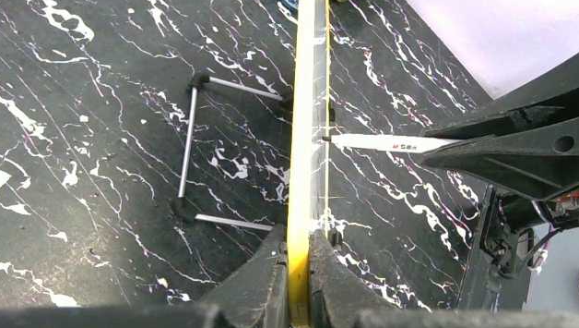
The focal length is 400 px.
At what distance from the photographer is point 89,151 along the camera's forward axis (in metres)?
0.335

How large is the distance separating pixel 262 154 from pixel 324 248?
1.032ft

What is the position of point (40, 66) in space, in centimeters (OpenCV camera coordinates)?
(-20.8, -8.1, 34.3)

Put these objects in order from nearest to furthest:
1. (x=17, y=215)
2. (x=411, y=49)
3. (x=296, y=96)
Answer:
(x=296, y=96) < (x=17, y=215) < (x=411, y=49)

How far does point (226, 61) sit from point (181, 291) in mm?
253

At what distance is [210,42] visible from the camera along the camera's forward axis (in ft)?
1.483

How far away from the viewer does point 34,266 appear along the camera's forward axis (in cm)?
28.2

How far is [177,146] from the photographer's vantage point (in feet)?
1.242

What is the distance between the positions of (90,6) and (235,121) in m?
0.172

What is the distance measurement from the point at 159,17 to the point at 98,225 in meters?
0.232

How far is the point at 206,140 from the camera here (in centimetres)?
39.7

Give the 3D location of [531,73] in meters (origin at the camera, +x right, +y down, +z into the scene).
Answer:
(0.460, -0.171, 0.743)

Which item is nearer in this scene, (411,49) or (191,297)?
(191,297)

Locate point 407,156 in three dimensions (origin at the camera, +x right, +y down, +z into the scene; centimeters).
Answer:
(16.6, -1.0, 55.6)

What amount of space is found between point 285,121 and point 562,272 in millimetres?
576

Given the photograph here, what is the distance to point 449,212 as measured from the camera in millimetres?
557

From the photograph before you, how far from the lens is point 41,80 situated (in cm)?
33.9

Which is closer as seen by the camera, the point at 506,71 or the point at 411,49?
the point at 411,49

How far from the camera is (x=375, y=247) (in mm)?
457

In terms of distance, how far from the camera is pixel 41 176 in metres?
0.309

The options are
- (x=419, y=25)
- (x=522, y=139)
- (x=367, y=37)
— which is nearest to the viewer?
(x=522, y=139)

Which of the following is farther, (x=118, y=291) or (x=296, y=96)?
(x=118, y=291)

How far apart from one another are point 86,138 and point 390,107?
0.403 m
